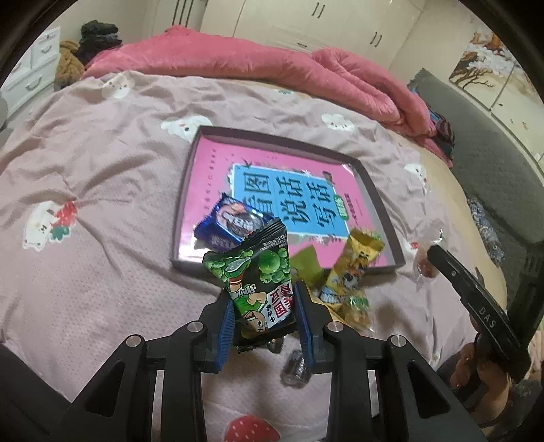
- Is the gap between the camera and the yellow pack at (354, 269) smaller than 8.3 centimeters?
(1) No (2) Yes
- 1
- Distance of the green pea packet at (258, 282) from camera < 7.9 centimeters?
(1) No (2) Yes
- 1
- If you measured from the camera, would the spot at (212, 106) or the blue biscuit pack at (231, 224) be closer?
(1) the spot at (212, 106) (2) the blue biscuit pack at (231, 224)
- 2
- The bed at (102, 177) or the lime-green wrapper at (308, 265), which one's closer?
(1) the bed (2) the lime-green wrapper
- 2
- Find the real distance, not the image one, between the spot at (363, 85) and the tray at (190, 160).
(1) 91.2 centimeters (2) 133.6 centimeters
- 1
- Measure the straight-line distance from the lime-green wrapper at (308, 265) to the blue biscuit pack at (231, 224).
(1) 13.3 centimeters (2) 8.6 centimeters
- 2
- is the camera less than 50 centimeters away from the tray at (190, 160)
(1) Yes (2) No
- 1
